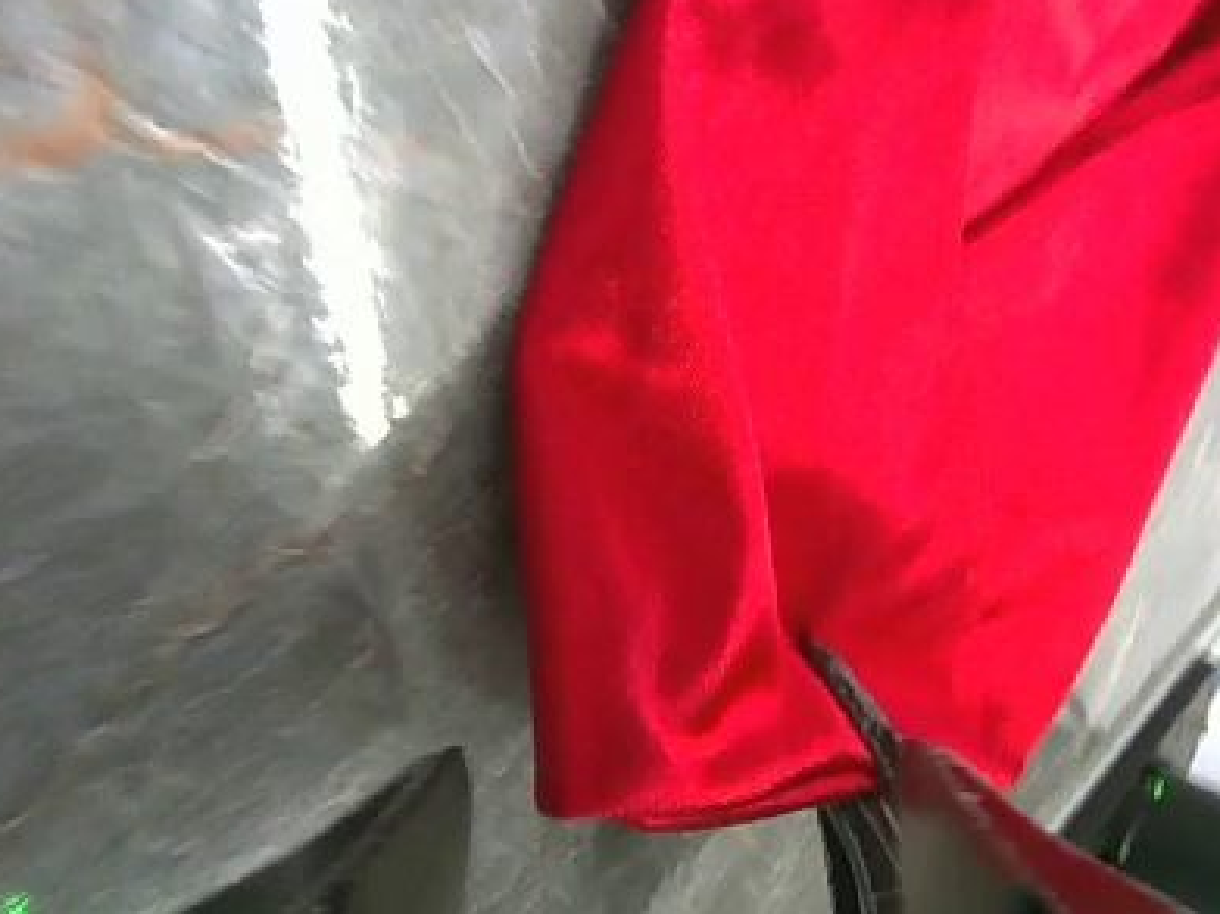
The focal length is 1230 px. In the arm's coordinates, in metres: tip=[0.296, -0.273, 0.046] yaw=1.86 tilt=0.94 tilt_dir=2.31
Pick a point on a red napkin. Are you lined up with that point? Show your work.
Red napkin: pixel (937, 151)
Where the gripper would land if lowered straight down: (472, 671)
Gap right in the picture ≈ 0.100 m
Gap up in the picture ≈ 0.057 m
Picture right, in the arm's axes = (cos(yaw), sin(yaw)) = (cos(1.86), sin(1.86)) = (-0.285, 0.958)
Picture up, in the arm's axes = (-sin(yaw), cos(yaw)) = (-0.958, -0.285)
Move = gap right · picture right + gap up · picture up = 0.100 · (-0.285, 0.958) + 0.057 · (-0.958, -0.285) = (-0.083, 0.080) m
Goal = tip + move = (0.296, -0.273) + (-0.083, 0.080) = (0.213, -0.193) m
Length of the move = √((-0.083)² + 0.080²) = 0.115 m
Lined up (within 0.02 m)? 0.115 ≥ 0.02, so no
